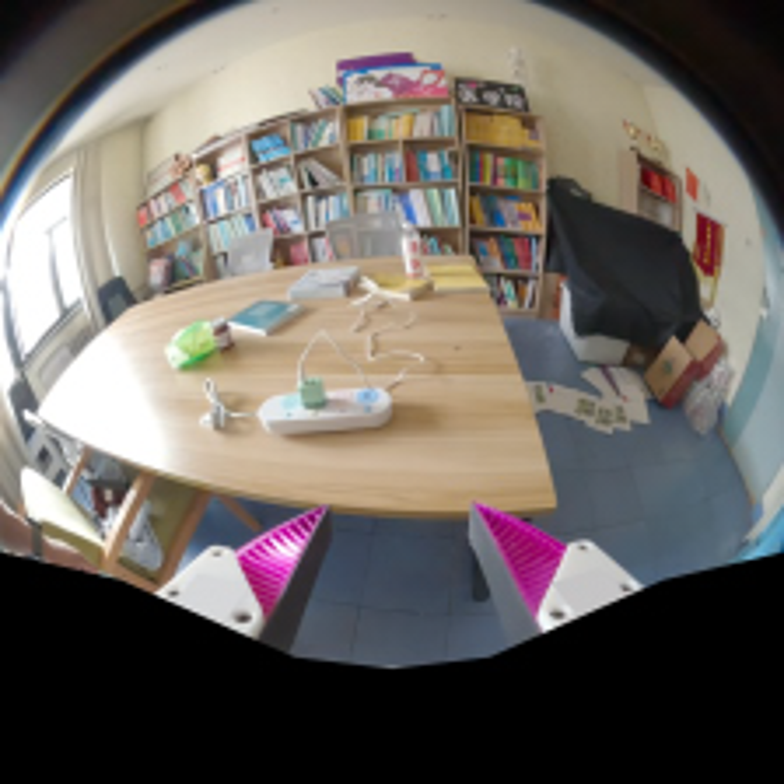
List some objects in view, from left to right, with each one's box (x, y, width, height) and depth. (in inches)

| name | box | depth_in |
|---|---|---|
| wooden bookshelf | [136, 172, 74, 122] | 84.1 |
| green plastic bag | [164, 322, 53, 46] | 29.3 |
| wooden bookshelf | [189, 98, 357, 186] | 74.3 |
| teal book | [228, 301, 73, 35] | 36.2 |
| white power strip | [259, 388, 133, 46] | 20.4 |
| gray book | [287, 266, 73, 35] | 39.6 |
| green power adapter | [298, 378, 28, 32] | 19.7 |
| white bottle | [402, 220, 22, 60] | 37.2 |
| cardboard box | [539, 273, 25, 49] | 85.1 |
| cardboard box | [560, 284, 70, 80] | 68.8 |

